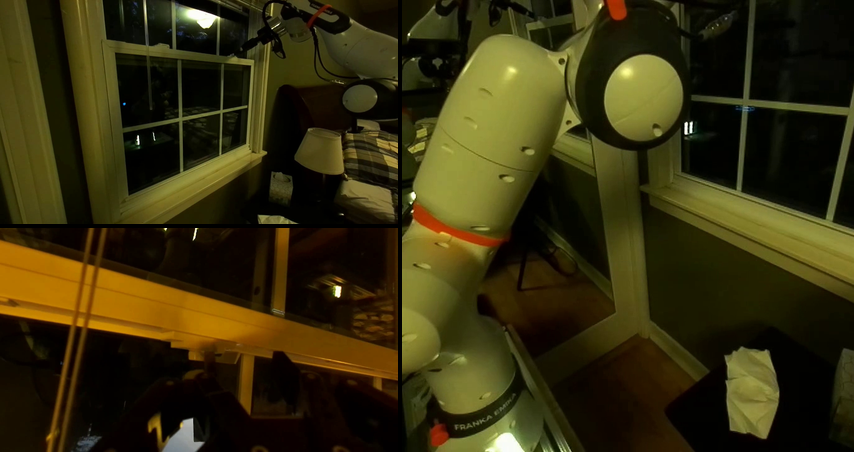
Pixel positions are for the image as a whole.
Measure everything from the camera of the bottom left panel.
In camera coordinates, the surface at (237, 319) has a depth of 19.8 cm.
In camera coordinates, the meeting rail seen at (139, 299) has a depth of 16.2 cm.
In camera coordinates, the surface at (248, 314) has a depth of 20.4 cm.
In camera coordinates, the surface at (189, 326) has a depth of 17.9 cm.
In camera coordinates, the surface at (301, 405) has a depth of 10.7 cm.
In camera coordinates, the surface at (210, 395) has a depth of 10.1 cm.
